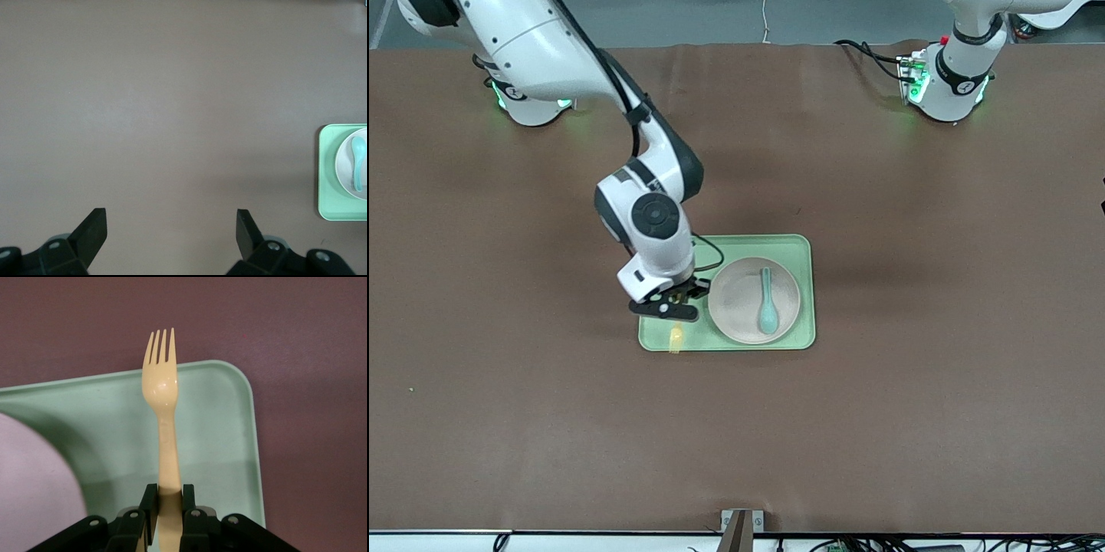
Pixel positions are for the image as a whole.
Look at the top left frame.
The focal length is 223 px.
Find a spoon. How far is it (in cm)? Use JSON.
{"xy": [358, 161], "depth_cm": 59.5}
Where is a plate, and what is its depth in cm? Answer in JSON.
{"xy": [344, 166], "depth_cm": 60.2}
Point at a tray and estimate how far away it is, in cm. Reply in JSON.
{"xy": [328, 172], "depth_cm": 61.0}
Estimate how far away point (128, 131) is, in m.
0.63
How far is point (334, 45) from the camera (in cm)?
60.5
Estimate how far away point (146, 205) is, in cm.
63.0
